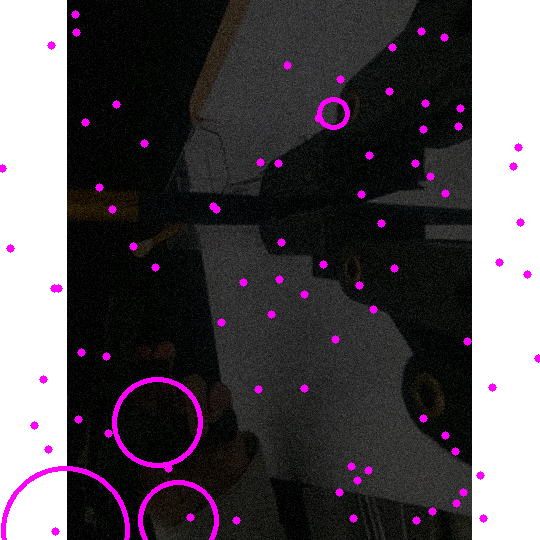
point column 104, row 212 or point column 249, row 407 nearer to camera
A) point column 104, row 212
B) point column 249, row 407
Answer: A)
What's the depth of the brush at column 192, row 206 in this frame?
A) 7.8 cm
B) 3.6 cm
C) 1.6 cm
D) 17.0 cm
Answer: A)
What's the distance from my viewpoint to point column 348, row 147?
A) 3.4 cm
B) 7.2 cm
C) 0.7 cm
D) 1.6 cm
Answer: B)
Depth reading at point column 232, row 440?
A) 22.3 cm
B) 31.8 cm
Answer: B)
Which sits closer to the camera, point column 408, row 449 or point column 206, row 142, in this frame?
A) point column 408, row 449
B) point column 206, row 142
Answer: A)
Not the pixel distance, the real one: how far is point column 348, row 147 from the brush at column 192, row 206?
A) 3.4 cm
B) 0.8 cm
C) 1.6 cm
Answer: A)
